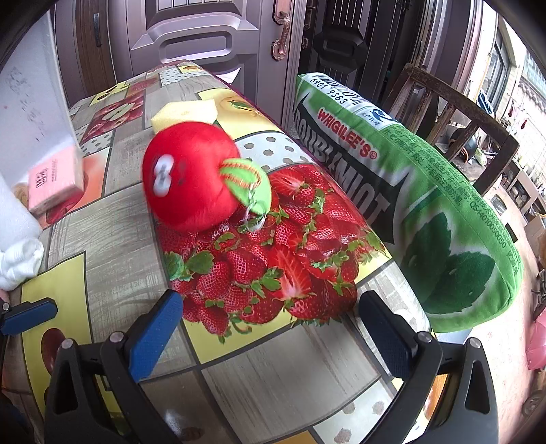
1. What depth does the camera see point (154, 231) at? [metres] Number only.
0.133
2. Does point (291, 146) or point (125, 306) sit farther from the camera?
point (291, 146)
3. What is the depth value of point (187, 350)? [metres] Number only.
0.092
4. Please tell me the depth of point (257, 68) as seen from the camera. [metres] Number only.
0.730
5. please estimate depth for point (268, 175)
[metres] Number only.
0.162
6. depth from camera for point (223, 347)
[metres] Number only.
0.095
